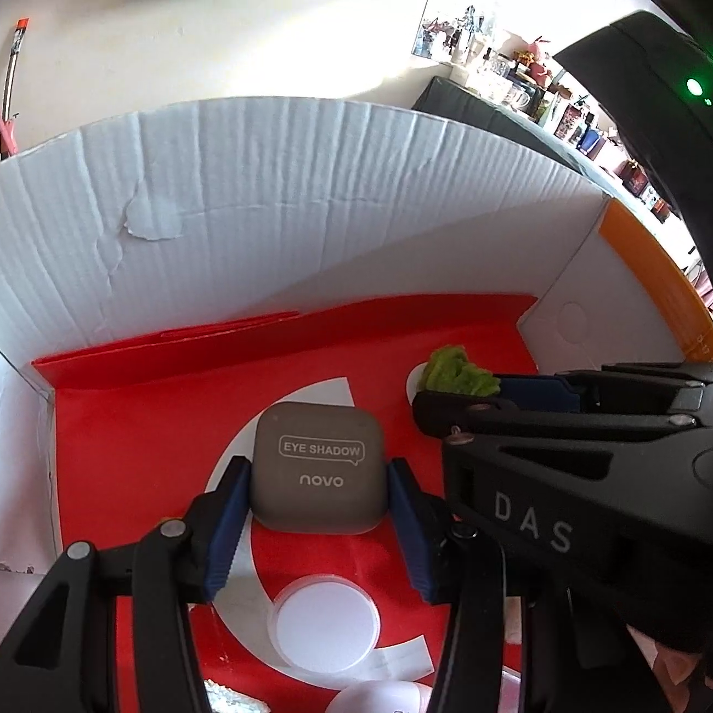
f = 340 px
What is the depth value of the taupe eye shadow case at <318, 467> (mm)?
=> 109 mm
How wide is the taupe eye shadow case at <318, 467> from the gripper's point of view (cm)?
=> 4.5 cm
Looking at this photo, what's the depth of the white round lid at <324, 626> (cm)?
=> 9.3 cm
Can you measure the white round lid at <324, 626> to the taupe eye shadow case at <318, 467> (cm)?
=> 5.7 cm
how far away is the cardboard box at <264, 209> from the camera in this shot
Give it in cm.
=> 8.9 cm
